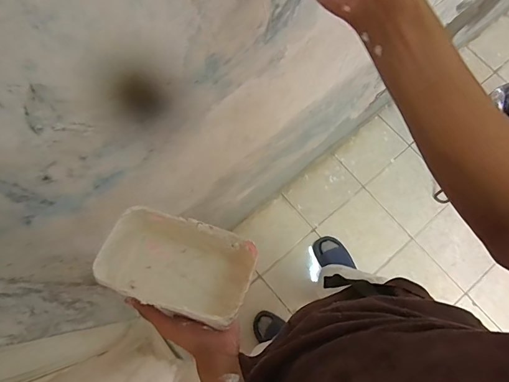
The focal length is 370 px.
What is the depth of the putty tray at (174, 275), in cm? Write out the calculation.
Edges: (105, 240), (248, 289)
Real size ≈ 19.8 cm
Size in the image = sqrt((248 - 105)^2 + (289 - 240)^2) = 151 px
Distance = focal length * real size / size in the image = 370 * 19.8 / 151 = 48.5 cm
